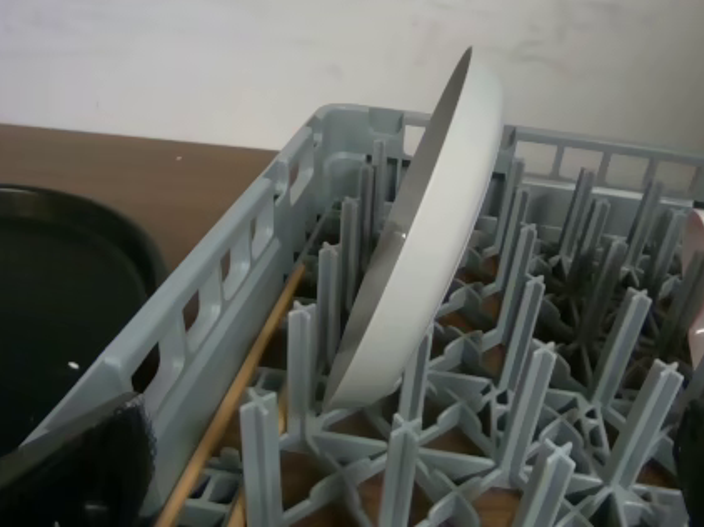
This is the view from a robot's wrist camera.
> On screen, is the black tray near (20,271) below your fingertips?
no
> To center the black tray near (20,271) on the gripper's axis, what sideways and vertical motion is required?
27.9cm left / 11.8cm down
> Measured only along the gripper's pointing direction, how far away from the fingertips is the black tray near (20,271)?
26.3cm
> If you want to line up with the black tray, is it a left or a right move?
left
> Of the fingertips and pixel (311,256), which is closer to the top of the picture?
pixel (311,256)
